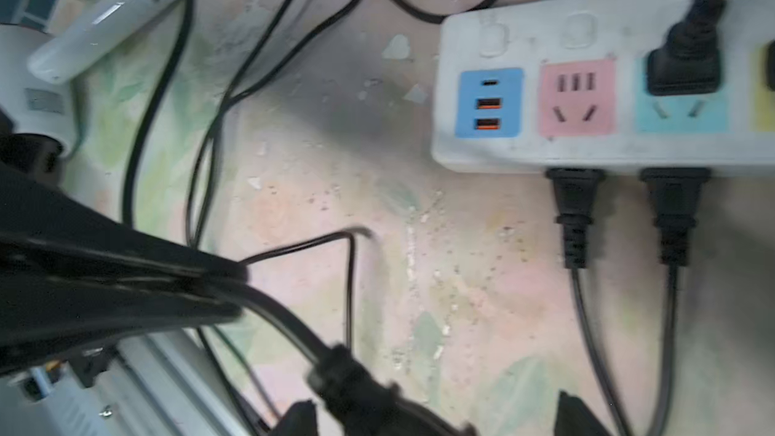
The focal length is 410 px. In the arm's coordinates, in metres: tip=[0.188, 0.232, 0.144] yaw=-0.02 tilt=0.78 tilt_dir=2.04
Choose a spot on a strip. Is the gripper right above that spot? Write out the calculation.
Strip: pixel (679, 146)
Spot straight below the gripper: (535, 336)
Error right in the image ~ 0.069 m
Error up in the image ~ 0.078 m
Image right, in the arm's axes = (cos(yaw), sin(yaw)) = (cos(-0.02), sin(-0.02)) = (1.000, -0.020)
Image up, in the arm's axes = (-sin(yaw), cos(yaw)) = (0.020, 1.000)
Move = error right * image right + error up * image up = 0.069 * (1.000, -0.020) + 0.078 * (0.020, 1.000) = (0.071, 0.077) m
Goal = tip + move = (0.188, 0.232) + (0.071, 0.077) = (0.259, 0.309) m
Length of the move = sqrt(0.071**2 + 0.077**2) = 0.105 m
Lined up (within 0.02 m)? 0.105 >= 0.02, so no
